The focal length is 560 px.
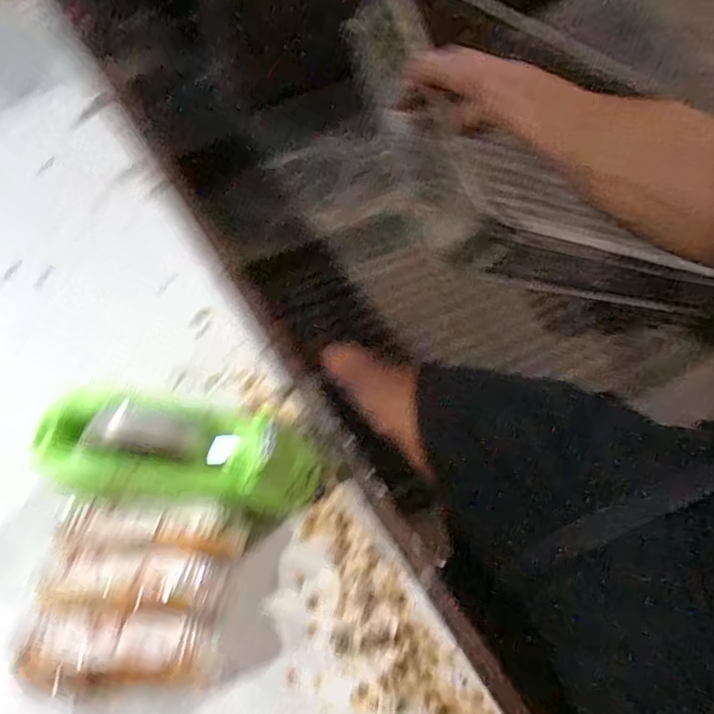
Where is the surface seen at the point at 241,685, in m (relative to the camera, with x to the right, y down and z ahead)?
(-0.090, 0.254, 0.429)

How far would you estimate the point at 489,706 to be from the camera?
16.35 inches

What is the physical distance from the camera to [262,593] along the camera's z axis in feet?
1.497

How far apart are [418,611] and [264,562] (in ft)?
0.435

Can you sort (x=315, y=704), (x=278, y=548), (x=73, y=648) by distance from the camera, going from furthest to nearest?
(x=278, y=548) > (x=315, y=704) > (x=73, y=648)

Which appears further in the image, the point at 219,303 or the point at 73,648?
the point at 219,303

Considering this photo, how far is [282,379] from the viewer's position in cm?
53.6

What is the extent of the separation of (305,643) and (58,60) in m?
0.811

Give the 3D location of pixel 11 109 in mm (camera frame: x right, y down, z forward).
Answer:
(-468, -335, 752)

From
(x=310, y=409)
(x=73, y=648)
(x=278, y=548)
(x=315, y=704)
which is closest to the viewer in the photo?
(x=73, y=648)

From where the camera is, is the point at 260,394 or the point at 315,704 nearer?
the point at 315,704

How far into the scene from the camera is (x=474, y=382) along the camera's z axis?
1.885 ft

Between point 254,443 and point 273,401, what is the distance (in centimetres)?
10.1

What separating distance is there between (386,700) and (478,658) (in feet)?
0.254

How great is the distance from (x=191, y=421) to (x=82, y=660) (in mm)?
171

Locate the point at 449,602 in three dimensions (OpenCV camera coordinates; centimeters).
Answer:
(7.5, 19.9, 45.0)

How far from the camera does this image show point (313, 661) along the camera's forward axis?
1.435 ft

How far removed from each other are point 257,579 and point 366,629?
97mm

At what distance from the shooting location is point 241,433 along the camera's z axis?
428 mm

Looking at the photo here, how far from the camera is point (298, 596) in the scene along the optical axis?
457 millimetres

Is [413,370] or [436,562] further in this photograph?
[413,370]

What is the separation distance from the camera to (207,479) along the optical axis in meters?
0.424

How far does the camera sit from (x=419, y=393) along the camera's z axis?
0.576 meters
